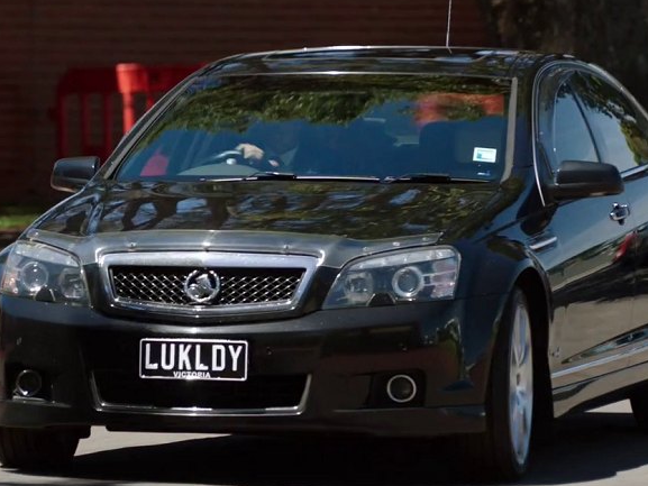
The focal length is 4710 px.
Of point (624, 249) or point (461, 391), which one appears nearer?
point (461, 391)

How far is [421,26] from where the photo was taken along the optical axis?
2096 inches

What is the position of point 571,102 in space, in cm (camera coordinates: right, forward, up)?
(104, 1982, 59)

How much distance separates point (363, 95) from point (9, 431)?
2.54m

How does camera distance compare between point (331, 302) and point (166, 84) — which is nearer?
point (331, 302)

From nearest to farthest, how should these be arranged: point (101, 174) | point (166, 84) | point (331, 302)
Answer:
point (331, 302) < point (101, 174) < point (166, 84)

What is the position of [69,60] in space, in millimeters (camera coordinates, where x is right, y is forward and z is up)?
(-2736, 50542, 1964)

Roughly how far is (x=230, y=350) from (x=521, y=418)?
1.44 m

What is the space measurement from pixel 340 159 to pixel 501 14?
22942mm

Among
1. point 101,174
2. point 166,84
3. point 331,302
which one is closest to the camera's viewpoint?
point 331,302

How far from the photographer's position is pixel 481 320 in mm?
16145

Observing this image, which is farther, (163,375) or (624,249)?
(624,249)

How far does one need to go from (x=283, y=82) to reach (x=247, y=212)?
106 inches

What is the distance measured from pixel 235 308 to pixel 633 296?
3.75 m

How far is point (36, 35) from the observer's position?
165ft

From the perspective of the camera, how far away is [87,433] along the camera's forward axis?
56.8ft

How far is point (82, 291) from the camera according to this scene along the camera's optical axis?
16.3 metres

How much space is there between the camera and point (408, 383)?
16.1 m

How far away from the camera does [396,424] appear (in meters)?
16.0

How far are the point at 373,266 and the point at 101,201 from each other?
196 cm

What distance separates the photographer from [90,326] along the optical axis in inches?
637

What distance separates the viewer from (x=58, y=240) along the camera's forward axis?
1673 cm

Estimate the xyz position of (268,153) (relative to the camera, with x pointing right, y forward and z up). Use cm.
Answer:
(-22, 1851, 35)
